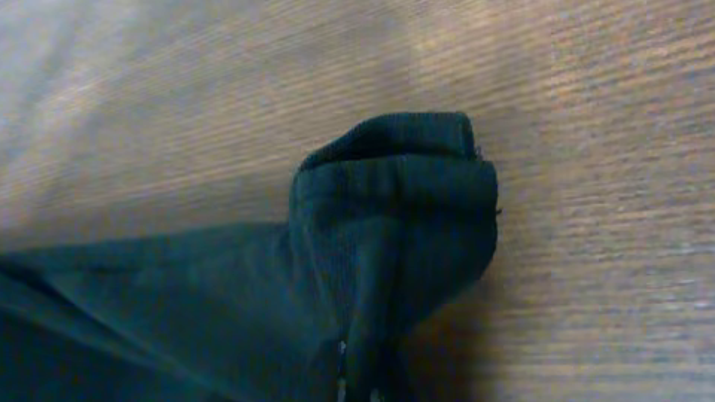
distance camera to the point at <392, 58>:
16.2 cm
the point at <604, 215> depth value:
13.0 cm
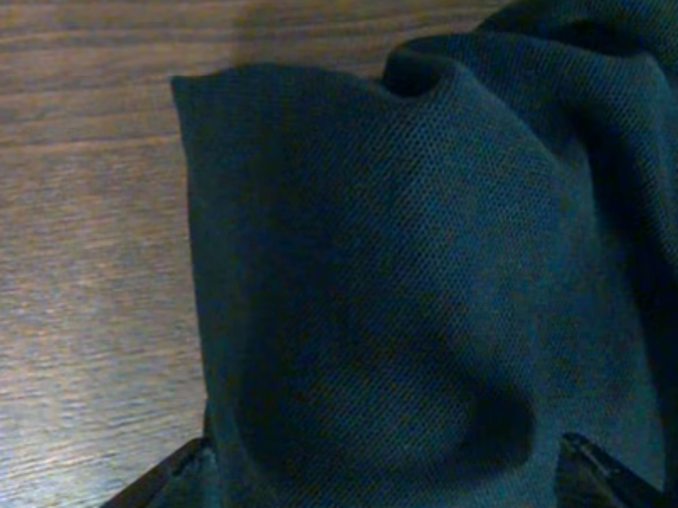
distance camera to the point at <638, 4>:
13.9 cm
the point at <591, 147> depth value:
13.7 cm
